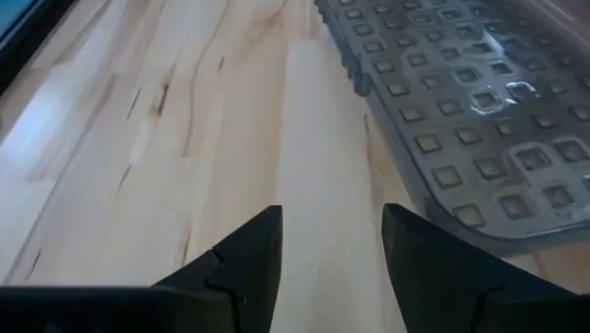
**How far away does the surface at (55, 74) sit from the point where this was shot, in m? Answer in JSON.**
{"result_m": 0.273}

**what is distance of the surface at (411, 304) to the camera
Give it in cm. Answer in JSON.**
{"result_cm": 8.5}

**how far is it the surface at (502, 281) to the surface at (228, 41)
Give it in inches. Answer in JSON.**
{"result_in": 9.2}

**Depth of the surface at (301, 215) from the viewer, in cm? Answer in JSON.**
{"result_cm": 15.8}

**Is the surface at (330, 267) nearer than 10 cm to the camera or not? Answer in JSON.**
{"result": false}

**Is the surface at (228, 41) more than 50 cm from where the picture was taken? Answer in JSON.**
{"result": false}

